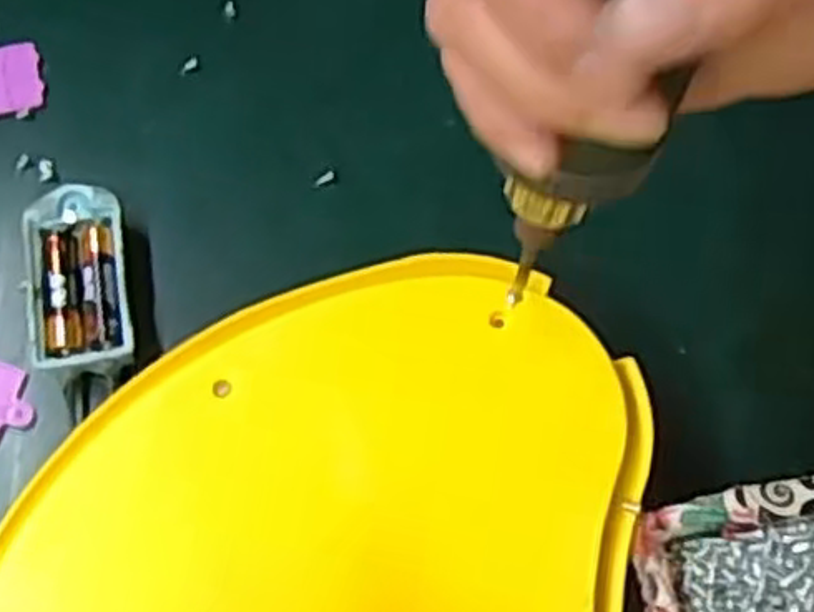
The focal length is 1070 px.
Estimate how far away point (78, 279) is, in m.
0.401
